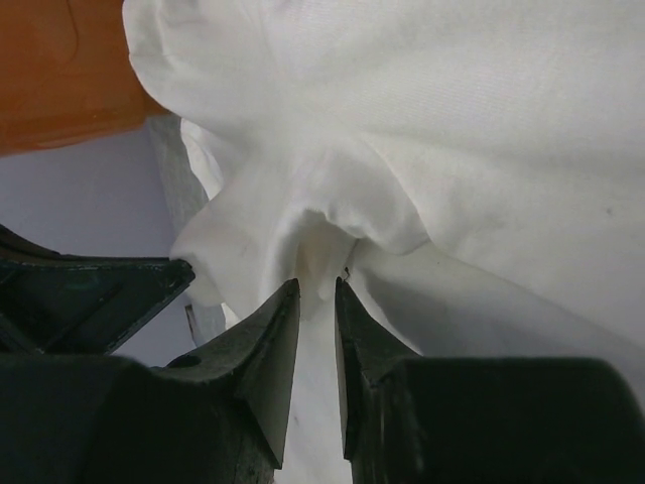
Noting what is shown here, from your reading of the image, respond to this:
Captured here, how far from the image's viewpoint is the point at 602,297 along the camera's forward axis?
0.073 metres

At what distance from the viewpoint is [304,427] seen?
0.893ft

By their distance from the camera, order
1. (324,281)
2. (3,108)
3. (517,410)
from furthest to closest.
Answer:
(3,108) > (324,281) > (517,410)

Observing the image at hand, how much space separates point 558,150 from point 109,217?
0.622m

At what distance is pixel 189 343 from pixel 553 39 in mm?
787

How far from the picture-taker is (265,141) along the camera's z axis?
0.591ft

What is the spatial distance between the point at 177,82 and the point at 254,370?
0.180m

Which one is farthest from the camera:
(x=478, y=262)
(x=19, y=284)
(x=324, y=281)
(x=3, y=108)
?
(x=3, y=108)

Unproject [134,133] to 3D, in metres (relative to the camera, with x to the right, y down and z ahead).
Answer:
(-0.271, -0.147, 0.543)

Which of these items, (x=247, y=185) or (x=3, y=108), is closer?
(x=247, y=185)

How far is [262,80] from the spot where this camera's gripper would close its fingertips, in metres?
0.086

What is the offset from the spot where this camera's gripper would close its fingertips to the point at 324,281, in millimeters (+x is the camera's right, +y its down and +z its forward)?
(3, -2, 10)

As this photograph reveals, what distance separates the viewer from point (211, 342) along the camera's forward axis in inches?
3.46

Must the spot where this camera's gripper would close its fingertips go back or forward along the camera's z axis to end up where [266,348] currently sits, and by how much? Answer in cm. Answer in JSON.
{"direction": "back", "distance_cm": 5.6}

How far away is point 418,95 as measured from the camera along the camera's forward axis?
0.084 metres

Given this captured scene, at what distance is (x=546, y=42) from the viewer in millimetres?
61

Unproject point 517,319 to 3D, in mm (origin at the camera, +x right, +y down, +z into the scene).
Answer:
(44, 19, 92)

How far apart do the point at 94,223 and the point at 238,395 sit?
23.50 inches

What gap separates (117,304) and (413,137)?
0.632 feet

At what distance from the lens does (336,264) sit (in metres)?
0.152

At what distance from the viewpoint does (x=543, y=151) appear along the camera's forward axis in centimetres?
6.9

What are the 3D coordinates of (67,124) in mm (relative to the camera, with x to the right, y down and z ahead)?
(-213, -93, 317)

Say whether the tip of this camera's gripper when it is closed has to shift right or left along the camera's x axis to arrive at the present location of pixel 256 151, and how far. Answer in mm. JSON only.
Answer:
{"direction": "left", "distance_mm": 31}

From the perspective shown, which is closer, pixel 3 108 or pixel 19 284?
pixel 19 284

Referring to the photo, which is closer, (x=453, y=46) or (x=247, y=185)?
(x=453, y=46)

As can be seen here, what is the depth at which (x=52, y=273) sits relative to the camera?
0.680 feet

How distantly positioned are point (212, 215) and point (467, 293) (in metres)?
0.159
